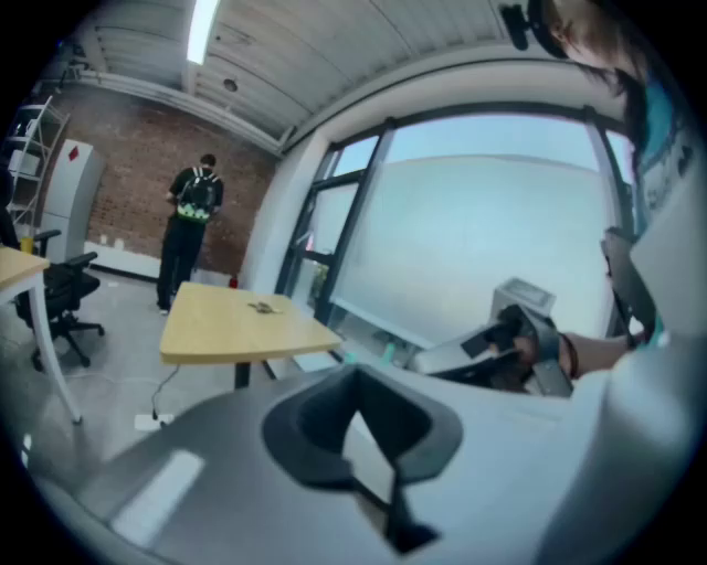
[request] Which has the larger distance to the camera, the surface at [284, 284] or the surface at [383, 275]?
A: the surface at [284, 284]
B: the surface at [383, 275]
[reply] A
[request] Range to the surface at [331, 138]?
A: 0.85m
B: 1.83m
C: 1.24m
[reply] B
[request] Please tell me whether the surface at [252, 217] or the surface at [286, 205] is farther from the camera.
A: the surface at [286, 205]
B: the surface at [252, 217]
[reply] B
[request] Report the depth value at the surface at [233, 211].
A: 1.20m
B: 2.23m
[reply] B
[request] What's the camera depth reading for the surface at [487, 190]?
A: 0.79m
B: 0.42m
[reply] A
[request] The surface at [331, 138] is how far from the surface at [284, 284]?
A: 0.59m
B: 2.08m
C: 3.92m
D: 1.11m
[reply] B
